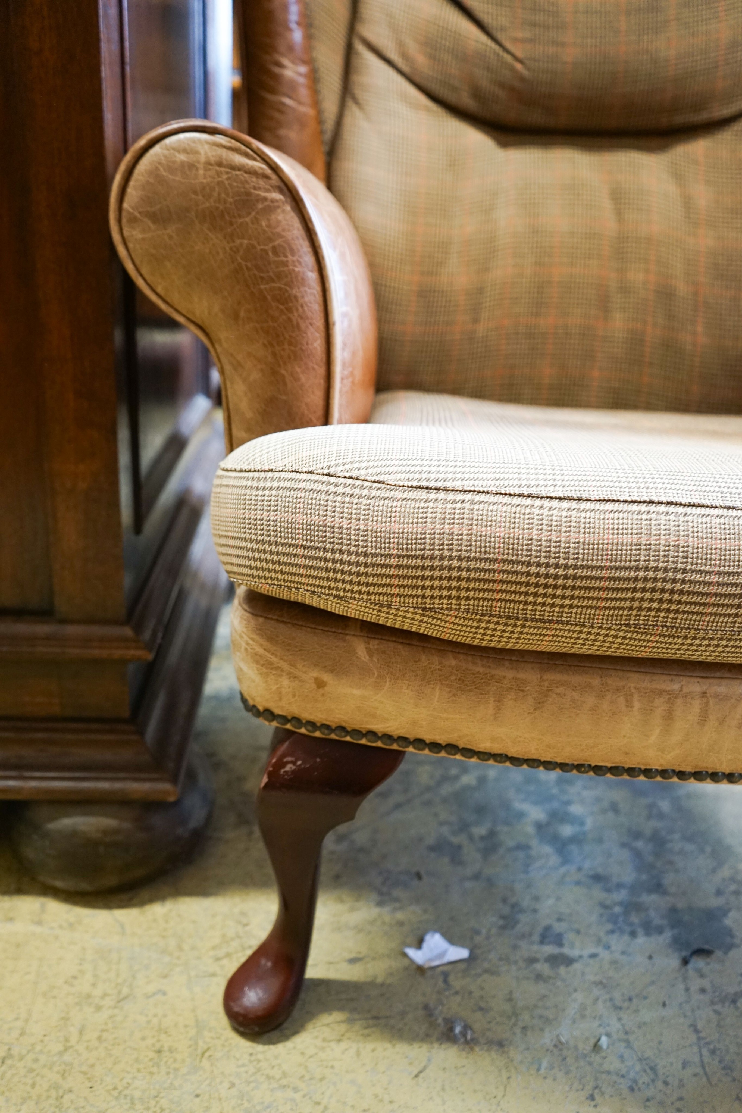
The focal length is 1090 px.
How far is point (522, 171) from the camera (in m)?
1.080
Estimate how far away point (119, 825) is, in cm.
84.6
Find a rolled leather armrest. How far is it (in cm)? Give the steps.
Location: (250, 274)
Edge pixels: (155, 129), (350, 421)
Size in the image = sqrt((350 - 155)^2 + (421 - 129)^2) = 351 px
True size ≈ 22.9 cm
Distance from the camera = focal length * true size / size in the image = 1090 * 22.9 / 351 = 71.1 cm
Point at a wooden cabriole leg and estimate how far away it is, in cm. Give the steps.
Location: (295, 855)
Edge pixels: (250, 1033), (333, 739)
Size in the image = sqrt((333 - 250)^2 + (1033 - 739)^2) = 305 px
True size ≈ 20.4 cm
Distance from the camera = focal length * true size / size in the image = 1090 * 20.4 / 305 = 72.9 cm
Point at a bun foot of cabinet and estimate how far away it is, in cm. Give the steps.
Location: (111, 835)
Edge pixels: (20, 857), (209, 813)
Size in the image = sqrt((209 - 20)^2 + (857 - 813)^2) = 194 px
True size ≈ 15.2 cm
Distance from the camera = focal length * true size / size in the image = 1090 * 15.2 / 194 = 85.4 cm
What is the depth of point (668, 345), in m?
1.070
